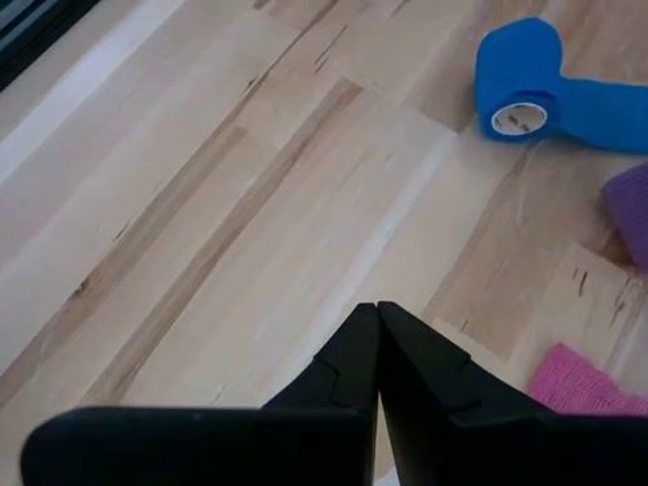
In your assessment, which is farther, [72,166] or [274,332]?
[72,166]

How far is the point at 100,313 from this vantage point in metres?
0.242

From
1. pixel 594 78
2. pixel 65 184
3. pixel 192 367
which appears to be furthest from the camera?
pixel 594 78

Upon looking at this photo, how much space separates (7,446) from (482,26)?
39.0 cm

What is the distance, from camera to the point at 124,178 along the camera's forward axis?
0.270m

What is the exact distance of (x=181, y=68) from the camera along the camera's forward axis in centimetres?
29.9

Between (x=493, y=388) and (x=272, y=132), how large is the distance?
0.245 metres

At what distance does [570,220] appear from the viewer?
0.262 meters

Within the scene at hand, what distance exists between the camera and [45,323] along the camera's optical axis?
24.0 centimetres

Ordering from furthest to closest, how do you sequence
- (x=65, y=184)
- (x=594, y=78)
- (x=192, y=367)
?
(x=594, y=78) → (x=65, y=184) → (x=192, y=367)

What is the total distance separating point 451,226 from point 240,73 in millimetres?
174

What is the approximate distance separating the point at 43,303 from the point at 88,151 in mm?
98

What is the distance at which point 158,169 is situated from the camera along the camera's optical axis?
0.894 feet

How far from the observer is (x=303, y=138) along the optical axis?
0.281m

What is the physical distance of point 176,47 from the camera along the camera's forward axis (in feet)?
1.000

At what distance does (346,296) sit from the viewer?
246mm

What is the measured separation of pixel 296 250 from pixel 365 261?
0.133ft

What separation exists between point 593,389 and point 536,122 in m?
0.152

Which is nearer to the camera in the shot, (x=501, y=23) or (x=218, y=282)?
(x=218, y=282)

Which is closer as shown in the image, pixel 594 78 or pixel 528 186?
pixel 528 186

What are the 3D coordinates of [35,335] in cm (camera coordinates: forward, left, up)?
(23.8, 15.9, -5.1)

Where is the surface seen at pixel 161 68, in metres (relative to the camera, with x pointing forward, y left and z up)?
(0.299, 0.112, 0.120)

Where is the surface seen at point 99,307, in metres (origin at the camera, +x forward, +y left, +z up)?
(0.243, 0.126, -0.036)
